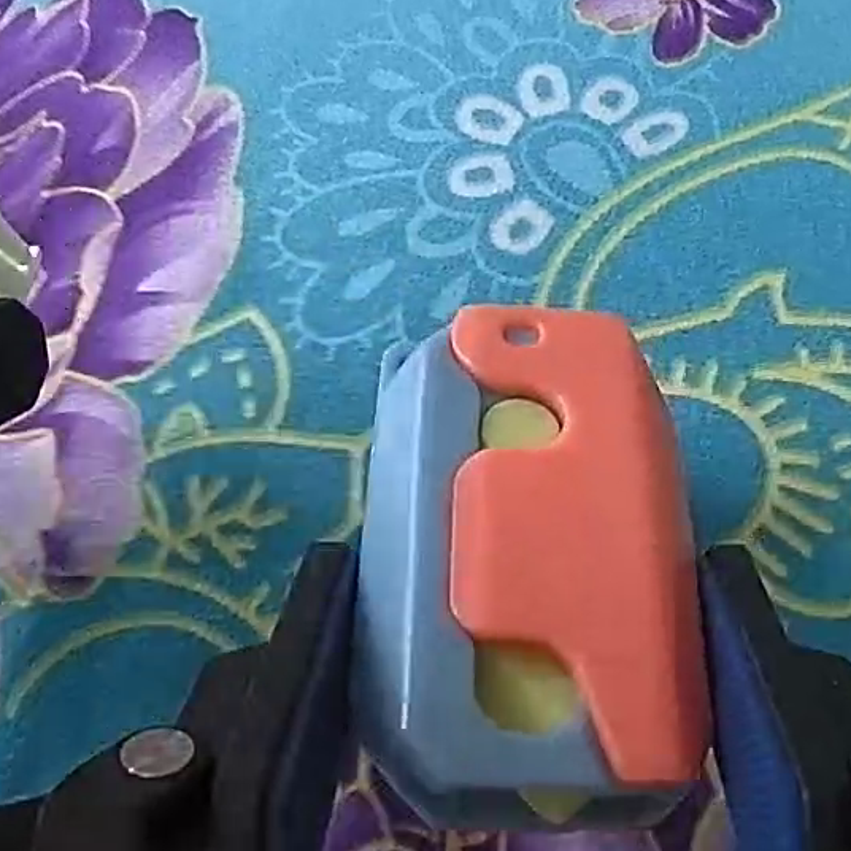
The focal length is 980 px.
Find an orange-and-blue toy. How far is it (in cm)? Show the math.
Location: (526, 588)
Edge pixels: (360, 572), (694, 561)
Span in pixels = √((694 − 360)² + (572 − 561)²) = 334 px
Real span ≈ 4.0 cm
Distance from the camera = focal length × real span ÷ span in pixels = 980 × 4.0 ÷ 334 = 11.7 cm
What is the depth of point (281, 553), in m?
0.161
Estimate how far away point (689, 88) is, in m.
0.193
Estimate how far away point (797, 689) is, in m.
0.087
